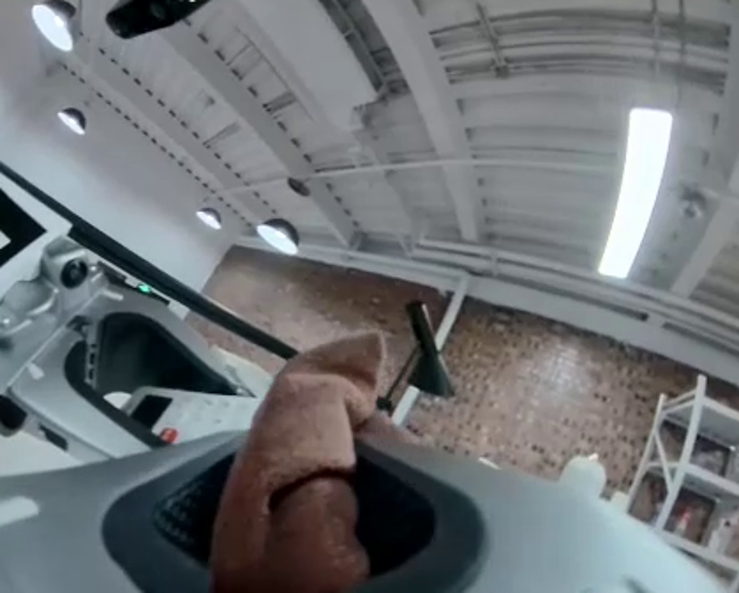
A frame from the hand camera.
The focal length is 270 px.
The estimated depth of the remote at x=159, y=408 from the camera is 12 cm.
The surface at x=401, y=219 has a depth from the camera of 303 cm.
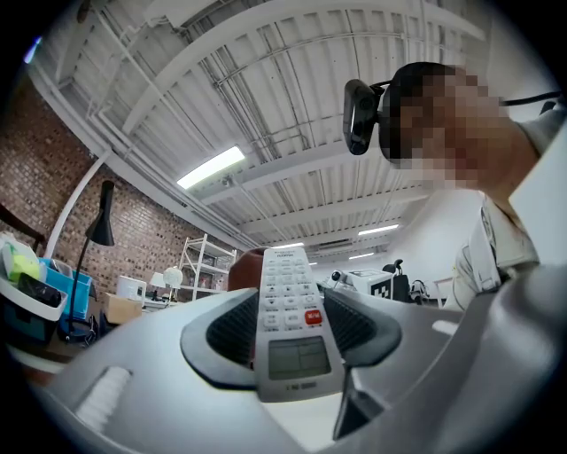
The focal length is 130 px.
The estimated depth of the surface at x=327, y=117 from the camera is 152 cm.
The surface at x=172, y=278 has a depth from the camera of 68 cm.
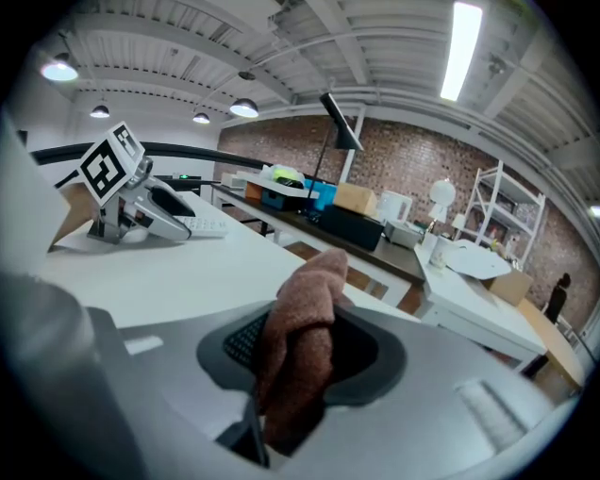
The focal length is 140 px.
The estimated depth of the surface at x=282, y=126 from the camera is 289 cm.
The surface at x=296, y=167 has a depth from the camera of 293 cm.
